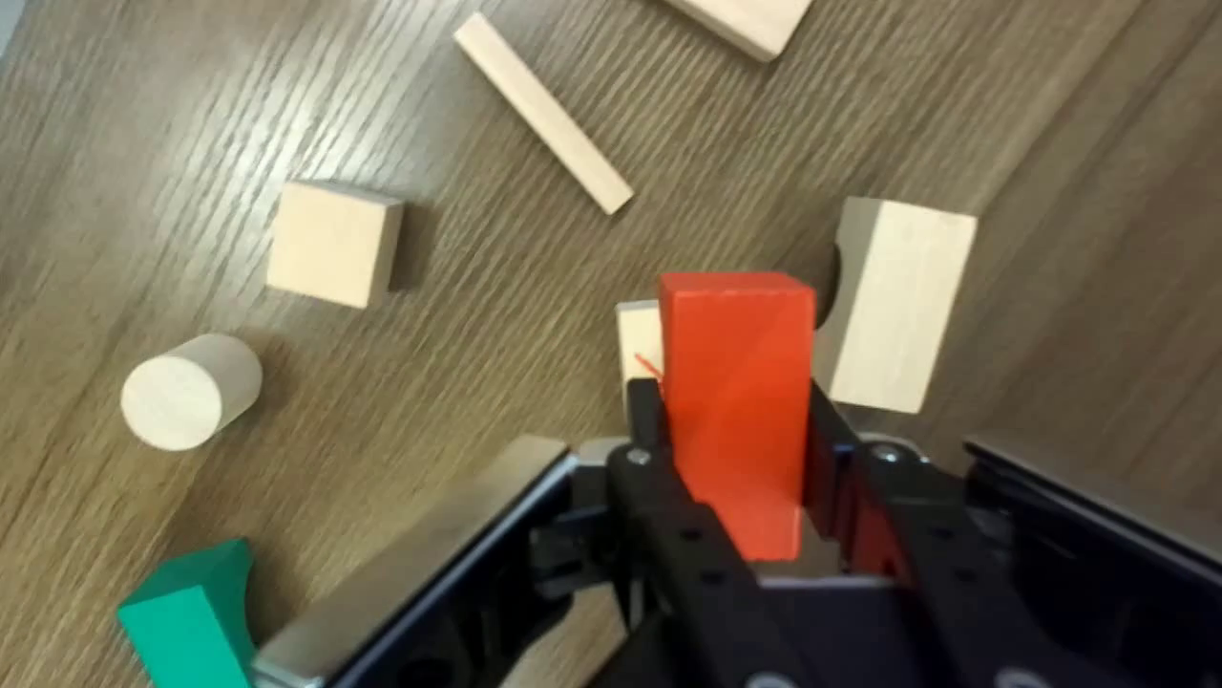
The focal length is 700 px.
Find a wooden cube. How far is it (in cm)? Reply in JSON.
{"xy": [337, 221], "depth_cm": 19.7}
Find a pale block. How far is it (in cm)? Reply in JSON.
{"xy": [905, 242], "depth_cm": 20.6}
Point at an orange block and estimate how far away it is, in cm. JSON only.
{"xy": [736, 313], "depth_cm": 14.9}
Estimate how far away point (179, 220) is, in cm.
22.3
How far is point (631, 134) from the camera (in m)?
0.224
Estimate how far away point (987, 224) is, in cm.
23.7
